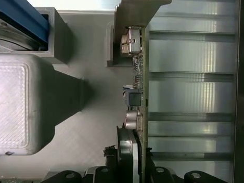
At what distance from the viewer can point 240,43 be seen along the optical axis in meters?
0.19

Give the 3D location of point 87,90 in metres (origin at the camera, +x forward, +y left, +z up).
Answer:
(0.196, 0.033, 0.001)

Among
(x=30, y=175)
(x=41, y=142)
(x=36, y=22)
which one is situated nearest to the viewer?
(x=41, y=142)

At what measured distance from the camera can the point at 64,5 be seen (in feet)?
0.65

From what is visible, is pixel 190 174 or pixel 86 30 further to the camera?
pixel 86 30

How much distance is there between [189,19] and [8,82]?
0.621 feet

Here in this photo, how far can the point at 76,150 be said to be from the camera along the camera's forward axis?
19.6cm

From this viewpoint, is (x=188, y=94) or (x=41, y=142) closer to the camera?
(x=41, y=142)

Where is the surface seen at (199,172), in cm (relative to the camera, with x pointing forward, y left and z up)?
(10.5, -4.0, -4.2)

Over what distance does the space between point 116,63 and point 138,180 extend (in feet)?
0.35

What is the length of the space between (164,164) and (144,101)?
112 mm

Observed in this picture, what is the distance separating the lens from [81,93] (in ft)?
0.63

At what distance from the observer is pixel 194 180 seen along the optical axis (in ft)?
0.32

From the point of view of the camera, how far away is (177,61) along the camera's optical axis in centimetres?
20.2

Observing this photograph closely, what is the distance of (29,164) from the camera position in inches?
7.62

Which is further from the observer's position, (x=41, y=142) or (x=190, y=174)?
(x=190, y=174)

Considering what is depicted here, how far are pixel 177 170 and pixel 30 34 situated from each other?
0.587 feet

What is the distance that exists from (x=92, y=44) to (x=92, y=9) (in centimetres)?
3.5

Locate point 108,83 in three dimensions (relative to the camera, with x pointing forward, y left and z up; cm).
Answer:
(19.6, 1.3, 0.7)

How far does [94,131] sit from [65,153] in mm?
35

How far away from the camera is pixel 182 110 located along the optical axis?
204 mm

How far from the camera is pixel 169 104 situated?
203 millimetres

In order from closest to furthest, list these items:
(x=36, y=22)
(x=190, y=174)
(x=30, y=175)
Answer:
(x=190, y=174) < (x=36, y=22) < (x=30, y=175)
